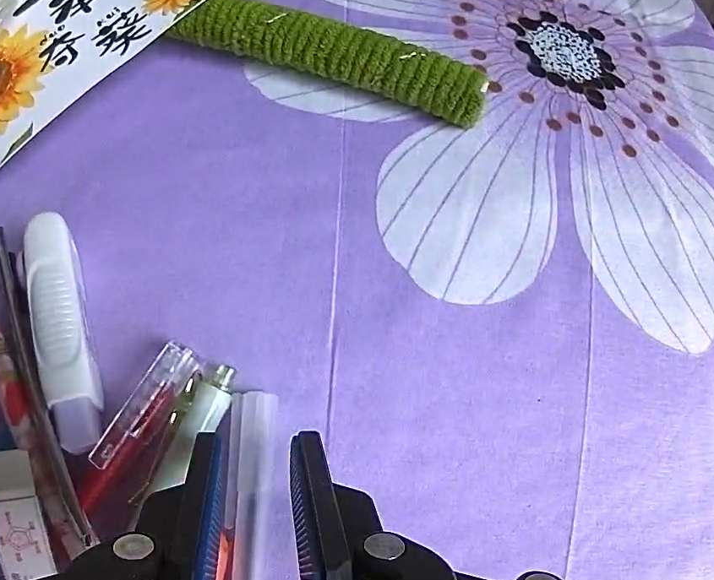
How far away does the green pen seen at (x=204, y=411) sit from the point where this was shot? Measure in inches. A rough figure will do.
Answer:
5 inches.
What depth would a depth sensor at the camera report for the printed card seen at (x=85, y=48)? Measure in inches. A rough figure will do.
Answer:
7 inches.
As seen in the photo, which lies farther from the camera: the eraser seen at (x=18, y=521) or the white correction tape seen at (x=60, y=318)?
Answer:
The white correction tape.
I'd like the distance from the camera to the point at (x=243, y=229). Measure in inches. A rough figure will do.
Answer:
7 inches.
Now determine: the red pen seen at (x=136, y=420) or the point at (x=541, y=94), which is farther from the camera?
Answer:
The point at (x=541, y=94).
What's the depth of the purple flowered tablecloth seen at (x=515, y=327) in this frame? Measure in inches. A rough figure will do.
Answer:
6 inches.
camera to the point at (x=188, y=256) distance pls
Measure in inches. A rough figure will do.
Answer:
7 inches.
